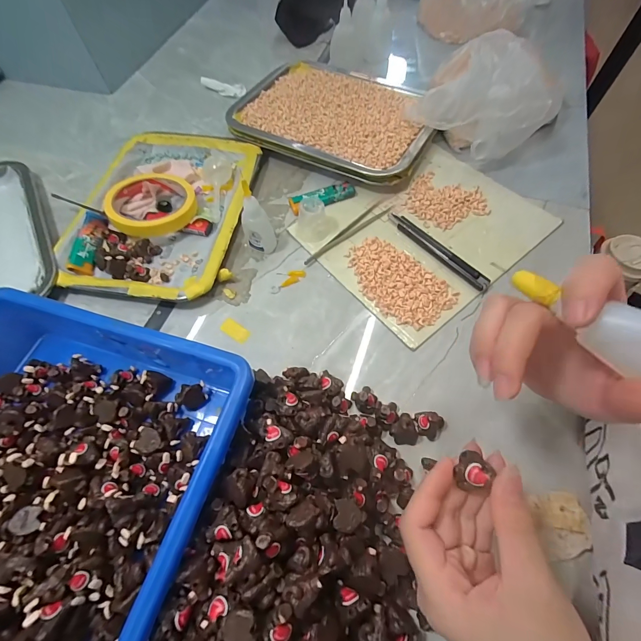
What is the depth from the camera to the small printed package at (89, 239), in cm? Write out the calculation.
Opposite edges: (96, 212), (77, 274)
True span parallel to the image plane ≈ 7.3 cm
Span in pixels = sqrt((96 - 77)^2 + (274 - 212)^2) = 65 px
Focal length ≈ 340 px
Distance from the camera = focal length * true span / span in pixels = 340 * 7.3 / 65 = 38.2 cm
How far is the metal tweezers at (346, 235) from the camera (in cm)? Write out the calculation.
Opposite edges: (305, 265), (392, 203)
True span parallel to the image plane ≈ 12.2 cm
Span in pixels = sqrt((392 - 305)^2 + (265 - 203)^2) = 107 px
Distance from the camera = focal length * true span / span in pixels = 340 * 12.2 / 107 = 38.8 cm
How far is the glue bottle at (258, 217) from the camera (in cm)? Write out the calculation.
Opposite edges: (242, 181), (272, 252)
True span parallel to the image plane ≈ 8.0 cm
Span in pixels = sqrt((272 - 242)^2 + (252 - 181)^2) = 77 px
Distance from the camera = focal length * true span / span in pixels = 340 * 8.0 / 77 = 35.3 cm
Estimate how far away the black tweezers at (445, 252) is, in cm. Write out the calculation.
Opposite edges: (390, 214), (487, 288)
True span parallel to the image plane ≈ 13.3 cm
Span in pixels = sqrt((487 - 390)^2 + (288 - 214)^2) = 122 px
Distance from the camera = focal length * true span / span in pixels = 340 * 13.3 / 122 = 37.1 cm
